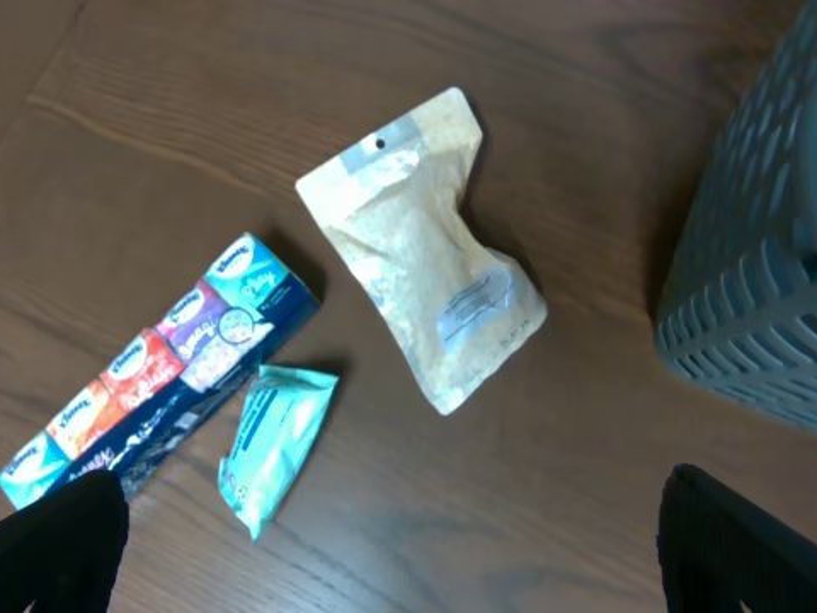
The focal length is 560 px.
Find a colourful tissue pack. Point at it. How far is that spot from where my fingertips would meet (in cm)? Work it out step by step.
Where the fingertips would meet: at (345, 503), depth ≈ 9.5 cm
Colourful tissue pack: at (186, 363), depth ≈ 40.6 cm
Ahead = object depth - fingertip depth = 40.6 - 9.5 = 31.1 cm
Right of the fingertips ≈ -12.0 cm
Down from the fingertips ≈ 0.8 cm
Distance = √(ahead² + right² + down²) = √(31.1² + (-12.0)² + 0.8²) = 33.3 cm
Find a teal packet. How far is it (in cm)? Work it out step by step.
Position in the image: (288, 399)
Edges: (240, 518), (299, 369)
Size in pixels = √((299 - 240)² + (518 - 369)²) = 160 px
True size ≈ 11.6 cm
Depth = focal length · true size / size in pixels = 560 · 11.6 / 160 = 40.6 cm
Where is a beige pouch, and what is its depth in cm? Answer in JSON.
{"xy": [458, 300], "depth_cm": 40.5}
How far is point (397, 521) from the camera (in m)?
0.417
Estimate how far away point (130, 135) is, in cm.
53.8
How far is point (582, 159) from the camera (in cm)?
47.2
